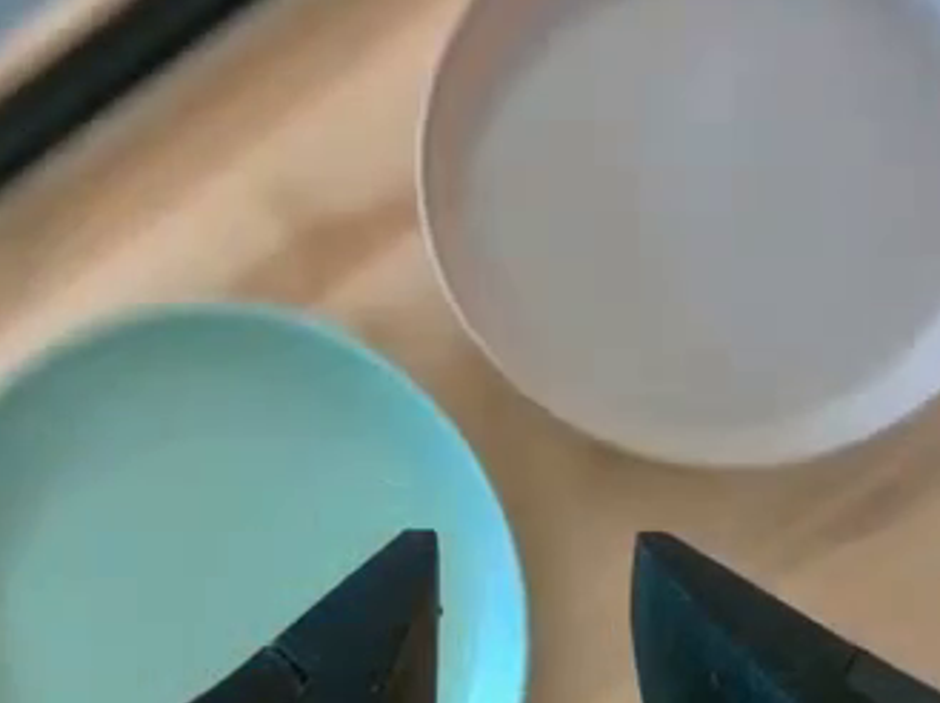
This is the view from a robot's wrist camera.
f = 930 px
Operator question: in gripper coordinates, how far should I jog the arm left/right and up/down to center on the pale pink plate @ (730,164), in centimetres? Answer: 7.4 centimetres right and 3.0 centimetres up.
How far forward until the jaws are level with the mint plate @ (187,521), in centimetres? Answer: Approximately 17.9 centimetres.
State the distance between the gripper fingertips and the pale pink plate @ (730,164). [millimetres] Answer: Approximately 223 millimetres.
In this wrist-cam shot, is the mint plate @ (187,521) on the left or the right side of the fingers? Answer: Left.
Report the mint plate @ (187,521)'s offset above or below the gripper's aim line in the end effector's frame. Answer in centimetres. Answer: 8.3 centimetres down.
